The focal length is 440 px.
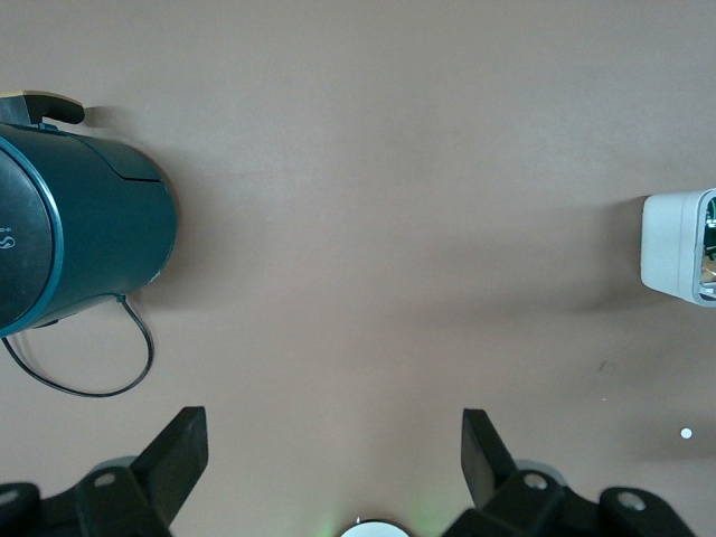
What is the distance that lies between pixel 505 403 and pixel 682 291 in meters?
0.297

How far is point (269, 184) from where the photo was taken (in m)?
0.642

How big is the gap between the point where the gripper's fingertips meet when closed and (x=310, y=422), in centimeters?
57.3

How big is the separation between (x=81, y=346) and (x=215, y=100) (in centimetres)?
43.9

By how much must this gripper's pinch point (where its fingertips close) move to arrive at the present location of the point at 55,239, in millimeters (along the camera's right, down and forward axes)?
(-275, -93, 236)

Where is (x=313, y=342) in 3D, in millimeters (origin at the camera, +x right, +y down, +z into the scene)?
(-75, 109, 682)

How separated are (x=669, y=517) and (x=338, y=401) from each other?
2.075ft

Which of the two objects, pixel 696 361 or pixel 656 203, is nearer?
pixel 656 203

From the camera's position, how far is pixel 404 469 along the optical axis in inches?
28.22

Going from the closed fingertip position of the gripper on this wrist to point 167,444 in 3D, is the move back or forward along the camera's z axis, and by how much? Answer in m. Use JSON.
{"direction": "back", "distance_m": 0.041}

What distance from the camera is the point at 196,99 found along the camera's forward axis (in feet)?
2.043

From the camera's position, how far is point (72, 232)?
41.3 centimetres

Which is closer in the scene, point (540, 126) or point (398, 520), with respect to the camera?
point (540, 126)

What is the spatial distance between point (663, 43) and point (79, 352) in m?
0.989

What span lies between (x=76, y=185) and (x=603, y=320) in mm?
726

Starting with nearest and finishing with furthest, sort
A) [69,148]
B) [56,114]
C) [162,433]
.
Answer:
[162,433] < [69,148] < [56,114]

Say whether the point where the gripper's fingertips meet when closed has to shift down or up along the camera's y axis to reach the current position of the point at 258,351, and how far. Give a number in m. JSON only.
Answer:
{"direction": "down", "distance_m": 0.062}

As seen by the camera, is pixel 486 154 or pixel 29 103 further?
pixel 486 154

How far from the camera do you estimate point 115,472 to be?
10.8 centimetres

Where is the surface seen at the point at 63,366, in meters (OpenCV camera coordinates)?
(-0.479, 0.149, 0.690)

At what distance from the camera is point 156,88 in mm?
620

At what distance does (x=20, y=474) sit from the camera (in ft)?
2.368

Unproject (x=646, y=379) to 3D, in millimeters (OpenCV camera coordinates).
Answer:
(456, 171, 689)

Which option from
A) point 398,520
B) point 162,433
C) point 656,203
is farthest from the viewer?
point 398,520

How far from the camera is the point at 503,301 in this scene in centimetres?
66.9

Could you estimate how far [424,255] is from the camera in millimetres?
658

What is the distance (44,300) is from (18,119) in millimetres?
250
